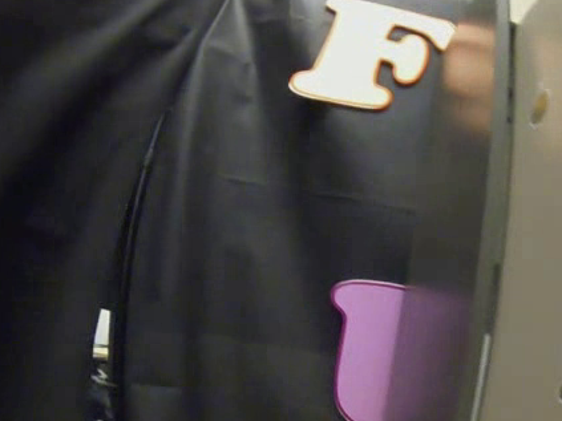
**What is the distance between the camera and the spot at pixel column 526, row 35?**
0.343 m.

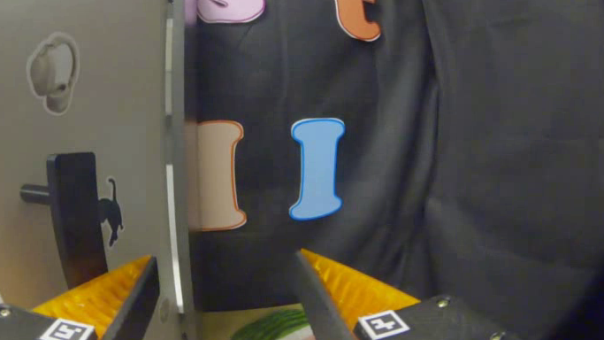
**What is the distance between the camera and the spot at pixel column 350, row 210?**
0.821 m.

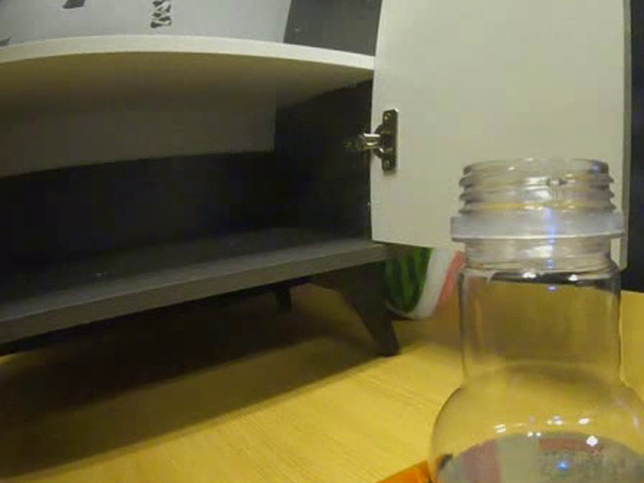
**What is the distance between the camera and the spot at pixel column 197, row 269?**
0.363 m.

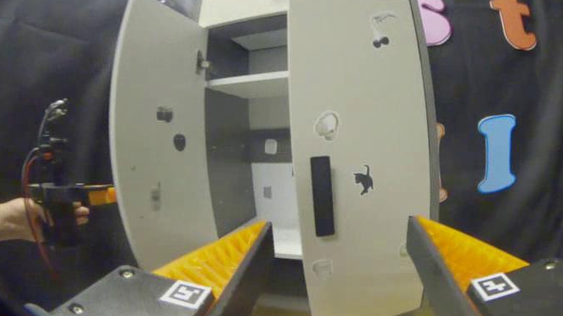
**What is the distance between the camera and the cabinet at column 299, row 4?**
0.413 m.

